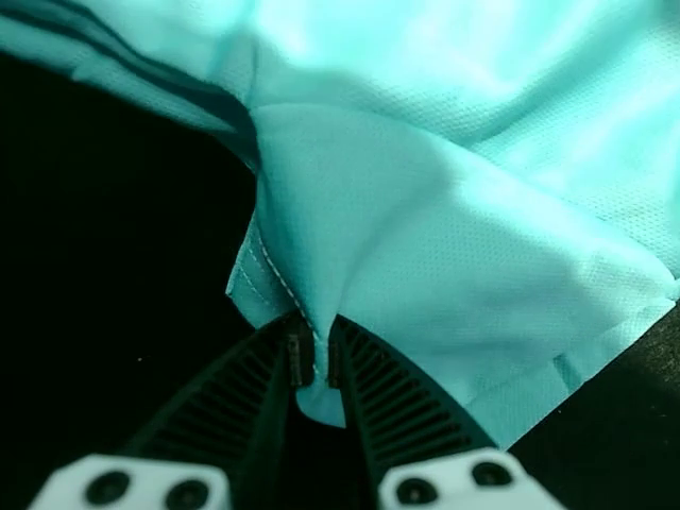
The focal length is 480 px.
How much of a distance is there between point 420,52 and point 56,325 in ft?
0.49

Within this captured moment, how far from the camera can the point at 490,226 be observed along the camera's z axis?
0.14m

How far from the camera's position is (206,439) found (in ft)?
0.28

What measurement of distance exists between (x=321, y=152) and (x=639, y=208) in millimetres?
96

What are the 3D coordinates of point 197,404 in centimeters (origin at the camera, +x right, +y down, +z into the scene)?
(-2.7, 3.0, 9.3)

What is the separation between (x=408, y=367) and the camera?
0.353ft

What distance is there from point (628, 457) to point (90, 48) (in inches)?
9.45

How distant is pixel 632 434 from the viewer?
0.19m

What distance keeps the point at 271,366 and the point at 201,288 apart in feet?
0.22

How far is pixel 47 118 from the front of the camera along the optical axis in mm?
158

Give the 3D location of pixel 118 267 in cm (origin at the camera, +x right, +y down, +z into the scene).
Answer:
(-7.5, 0.6, 16.7)

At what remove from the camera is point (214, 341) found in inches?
6.80

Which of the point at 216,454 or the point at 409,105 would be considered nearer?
the point at 216,454

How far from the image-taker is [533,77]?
0.14 meters

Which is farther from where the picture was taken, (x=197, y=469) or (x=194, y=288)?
(x=194, y=288)

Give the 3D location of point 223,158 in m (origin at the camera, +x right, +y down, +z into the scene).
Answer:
(-0.037, -0.030, 0.162)

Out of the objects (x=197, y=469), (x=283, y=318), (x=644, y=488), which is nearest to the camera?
(x=197, y=469)

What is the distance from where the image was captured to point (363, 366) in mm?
110

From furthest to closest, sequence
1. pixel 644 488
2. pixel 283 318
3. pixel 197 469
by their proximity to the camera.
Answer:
pixel 644 488
pixel 283 318
pixel 197 469

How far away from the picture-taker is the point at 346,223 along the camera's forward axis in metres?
0.14

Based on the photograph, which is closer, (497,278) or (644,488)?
(497,278)

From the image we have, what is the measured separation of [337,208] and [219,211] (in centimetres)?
5.0

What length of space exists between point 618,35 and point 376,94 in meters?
0.07
